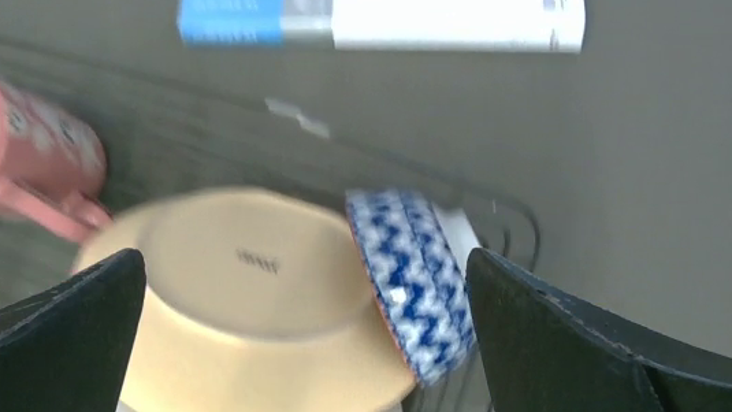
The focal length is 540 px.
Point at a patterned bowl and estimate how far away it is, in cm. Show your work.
Location: (412, 281)
Opposite edges: (398, 191), (460, 362)
Apparent size = sqrt((460 - 398)**2 + (362 - 191)**2) = 182 px
Physical size ~ 9.4 cm
Distance = focal length * physical size / apparent size = 540 * 9.4 / 182 = 27.9 cm
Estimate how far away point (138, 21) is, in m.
0.461
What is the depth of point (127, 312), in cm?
13.3
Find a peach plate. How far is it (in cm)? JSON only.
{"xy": [257, 319], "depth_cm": 25.3}
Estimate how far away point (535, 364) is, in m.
0.103
